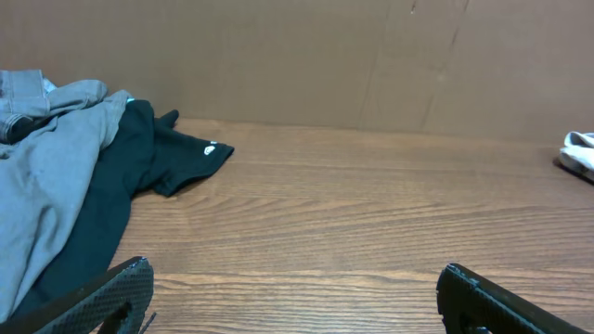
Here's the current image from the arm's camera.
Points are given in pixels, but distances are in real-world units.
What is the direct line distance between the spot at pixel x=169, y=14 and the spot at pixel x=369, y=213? 443 mm
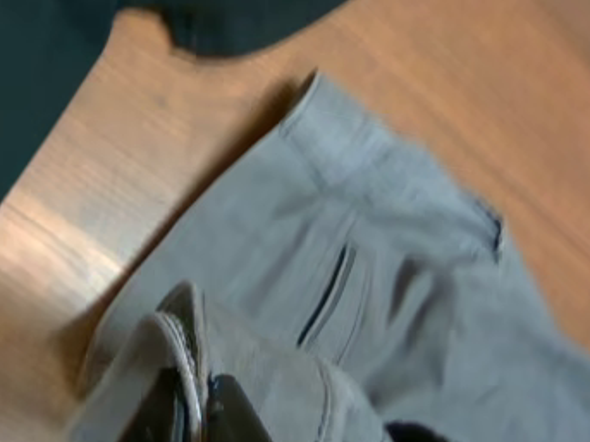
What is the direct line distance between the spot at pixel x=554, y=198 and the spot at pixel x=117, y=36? 350 mm
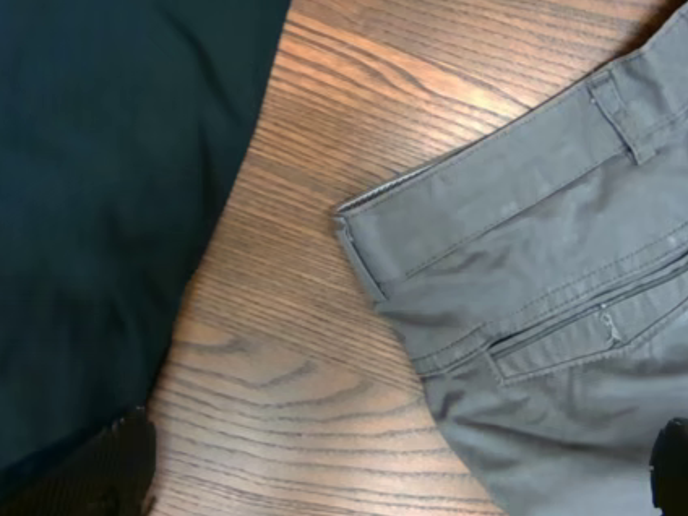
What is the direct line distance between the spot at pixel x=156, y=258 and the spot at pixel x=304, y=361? 88 mm
